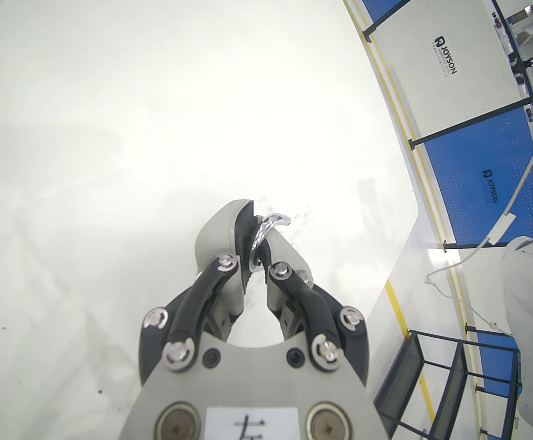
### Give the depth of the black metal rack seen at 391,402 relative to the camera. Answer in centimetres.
143.7 cm

